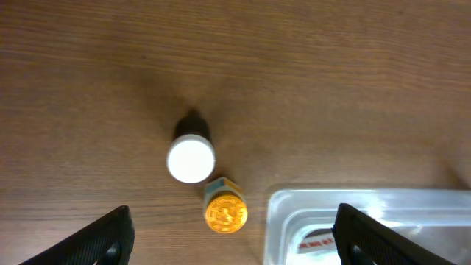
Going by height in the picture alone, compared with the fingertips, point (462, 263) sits lower.
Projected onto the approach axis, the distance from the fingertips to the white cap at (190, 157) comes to 2.5 inches.
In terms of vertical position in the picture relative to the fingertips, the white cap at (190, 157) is further up.
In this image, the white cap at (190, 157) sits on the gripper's left.
